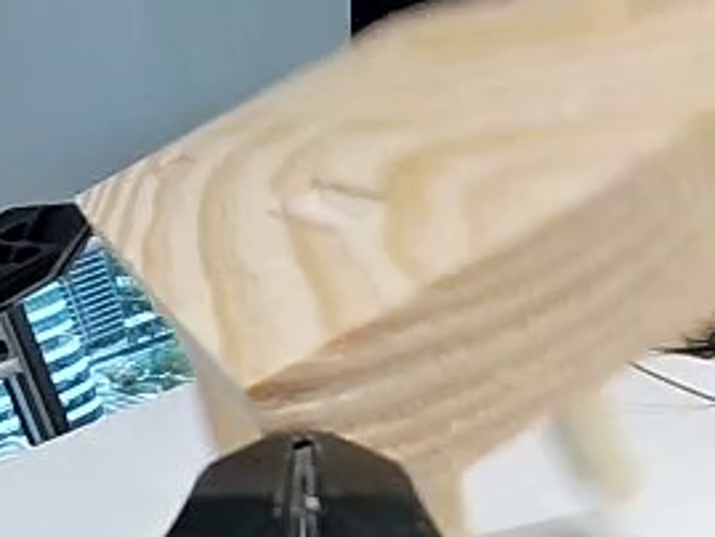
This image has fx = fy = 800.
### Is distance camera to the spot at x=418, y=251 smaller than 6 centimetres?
no

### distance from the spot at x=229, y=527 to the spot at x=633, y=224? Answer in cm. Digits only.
8.2

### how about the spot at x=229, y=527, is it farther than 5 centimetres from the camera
yes

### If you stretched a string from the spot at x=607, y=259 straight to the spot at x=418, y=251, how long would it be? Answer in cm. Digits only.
2.8

